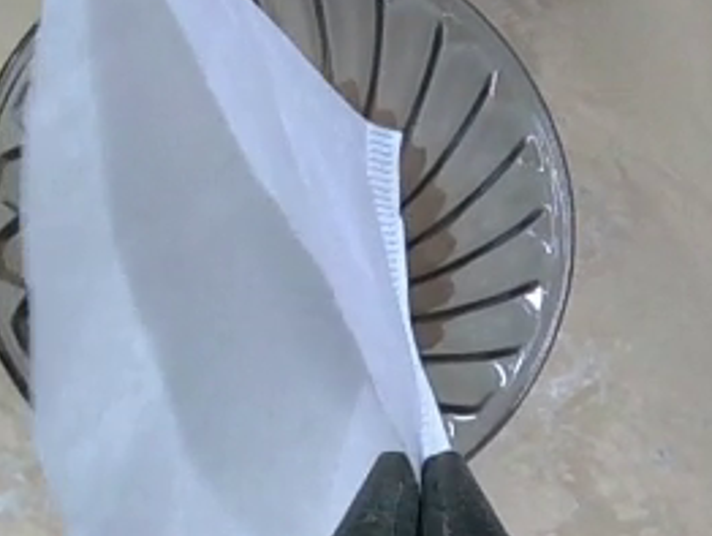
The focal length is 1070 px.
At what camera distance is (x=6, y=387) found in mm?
380

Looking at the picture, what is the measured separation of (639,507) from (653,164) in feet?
0.46

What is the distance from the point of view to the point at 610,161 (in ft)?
1.40

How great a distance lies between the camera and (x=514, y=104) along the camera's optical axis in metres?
0.21

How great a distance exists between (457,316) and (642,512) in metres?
0.25

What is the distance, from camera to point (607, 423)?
0.42 m

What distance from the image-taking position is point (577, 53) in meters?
0.43

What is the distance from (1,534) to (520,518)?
19.4cm

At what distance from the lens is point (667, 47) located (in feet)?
1.43

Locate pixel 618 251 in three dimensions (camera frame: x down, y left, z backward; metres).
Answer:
(-0.006, -0.106, -0.427)

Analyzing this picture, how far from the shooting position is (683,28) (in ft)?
1.43

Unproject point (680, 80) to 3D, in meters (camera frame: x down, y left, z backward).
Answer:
(-0.076, -0.133, -0.435)

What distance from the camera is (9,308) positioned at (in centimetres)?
18.5
